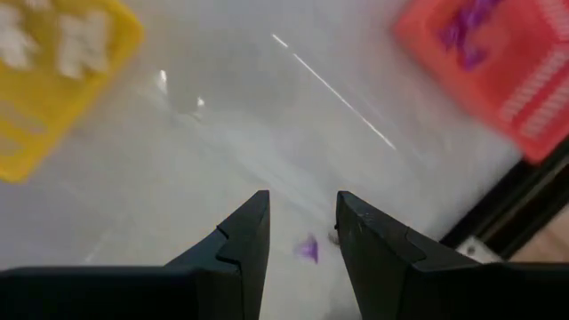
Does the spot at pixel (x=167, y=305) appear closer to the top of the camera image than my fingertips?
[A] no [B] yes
A

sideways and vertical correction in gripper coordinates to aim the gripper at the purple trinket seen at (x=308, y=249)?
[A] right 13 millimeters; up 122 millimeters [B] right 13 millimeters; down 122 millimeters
B

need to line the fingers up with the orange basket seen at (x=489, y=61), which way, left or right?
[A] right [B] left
A

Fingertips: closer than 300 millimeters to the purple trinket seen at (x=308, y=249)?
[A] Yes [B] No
A

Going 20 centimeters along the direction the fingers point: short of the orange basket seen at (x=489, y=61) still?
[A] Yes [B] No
B

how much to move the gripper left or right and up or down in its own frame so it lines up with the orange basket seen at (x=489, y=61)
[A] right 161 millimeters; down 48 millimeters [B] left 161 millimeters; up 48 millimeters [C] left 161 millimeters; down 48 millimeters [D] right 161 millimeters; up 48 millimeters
D

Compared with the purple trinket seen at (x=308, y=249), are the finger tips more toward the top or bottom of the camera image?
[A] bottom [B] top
B

